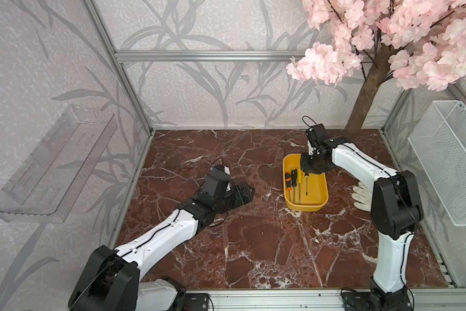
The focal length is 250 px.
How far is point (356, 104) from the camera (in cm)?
95.4
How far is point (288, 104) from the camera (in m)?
1.173
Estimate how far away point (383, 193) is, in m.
0.528
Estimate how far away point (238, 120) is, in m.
1.239
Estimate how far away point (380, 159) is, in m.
1.118
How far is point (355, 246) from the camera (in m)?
0.869
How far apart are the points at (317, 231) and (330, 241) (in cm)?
5.5
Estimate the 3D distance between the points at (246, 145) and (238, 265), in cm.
52.8
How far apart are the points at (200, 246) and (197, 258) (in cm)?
4.0
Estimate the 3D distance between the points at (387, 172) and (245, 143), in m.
0.714
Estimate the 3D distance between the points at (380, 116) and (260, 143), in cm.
61.1
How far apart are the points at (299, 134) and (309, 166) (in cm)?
36.3
